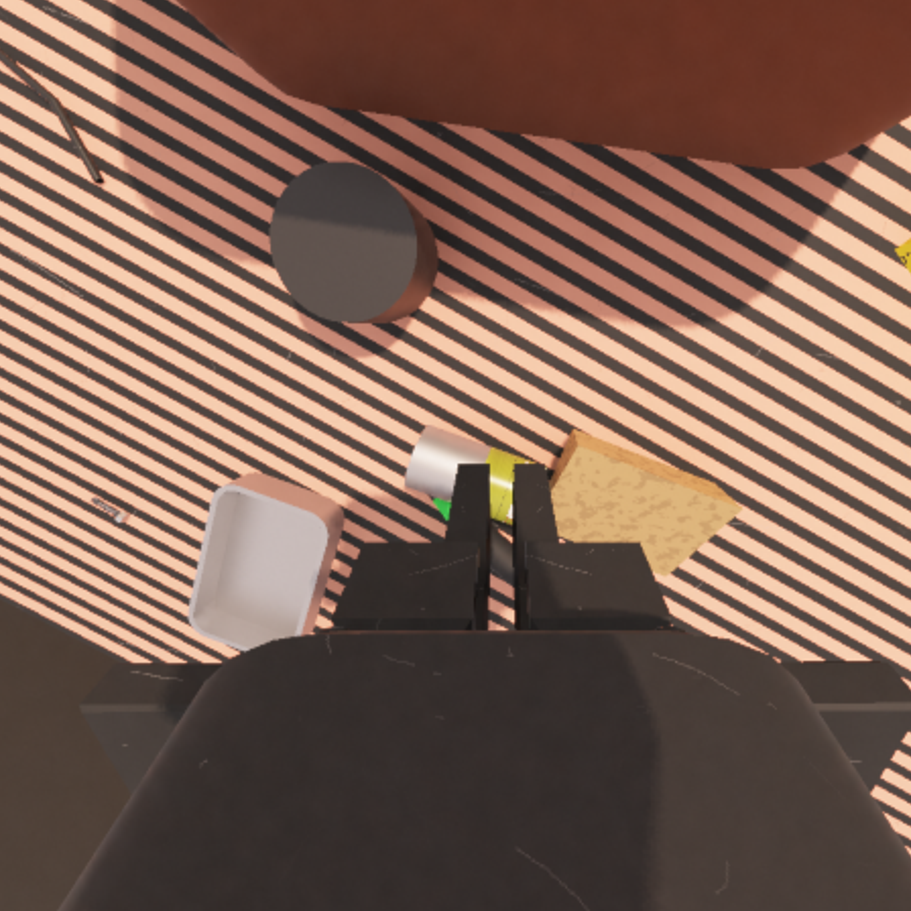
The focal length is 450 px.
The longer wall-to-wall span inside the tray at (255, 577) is 0.071 meters.
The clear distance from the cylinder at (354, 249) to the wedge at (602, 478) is 0.078 meters.
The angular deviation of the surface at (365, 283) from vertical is 90°.
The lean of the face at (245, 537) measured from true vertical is 90°.
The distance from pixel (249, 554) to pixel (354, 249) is 0.147 meters.
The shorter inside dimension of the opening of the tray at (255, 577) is 0.046 meters.
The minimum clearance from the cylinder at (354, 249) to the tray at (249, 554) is 0.079 meters.
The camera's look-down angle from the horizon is 70°.
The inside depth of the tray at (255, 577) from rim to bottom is 0.014 meters.
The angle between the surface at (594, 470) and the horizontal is 30°.
